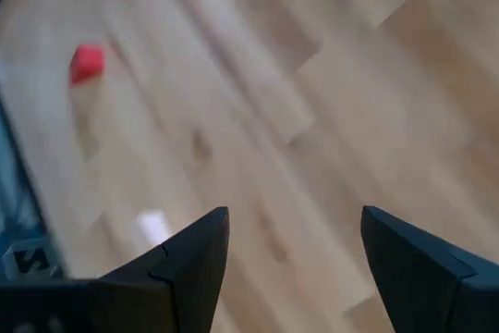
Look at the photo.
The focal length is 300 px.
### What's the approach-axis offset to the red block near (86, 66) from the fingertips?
28.6 centimeters in the pointing direction.

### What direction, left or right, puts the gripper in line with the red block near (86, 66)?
The answer is left.

